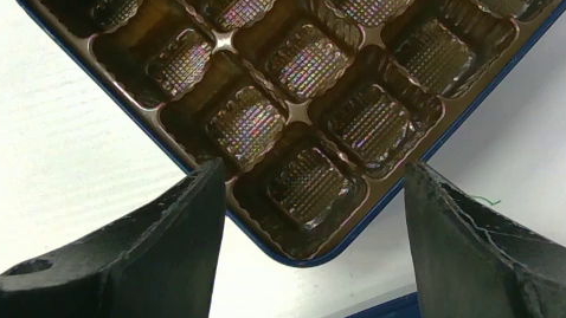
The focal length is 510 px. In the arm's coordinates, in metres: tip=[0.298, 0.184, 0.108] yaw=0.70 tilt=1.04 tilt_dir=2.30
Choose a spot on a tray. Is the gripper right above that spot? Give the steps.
Tray: at (297, 43)
Going straight down, the gripper lands at: (325, 177)
Error right in the image ≈ -0.013 m
Error up in the image ≈ 0.066 m
Image right, in the arm's axes = (cos(yaw), sin(yaw)) = (cos(0.70), sin(0.70)) = (0.765, 0.644)
Image up, in the arm's axes = (-sin(yaw), cos(yaw)) = (-0.644, 0.765)
Move = error right × image right + error up × image up = -0.013 × (0.765, 0.644) + 0.066 × (-0.644, 0.765) = (-0.052, 0.042) m
Goal = tip + move = (0.298, 0.184) + (-0.052, 0.042) = (0.246, 0.226) m
Length of the move = √((-0.052)² + 0.042²) = 0.067 m
Lined up (within 0.02 m)? 0.067 ≥ 0.02, so no
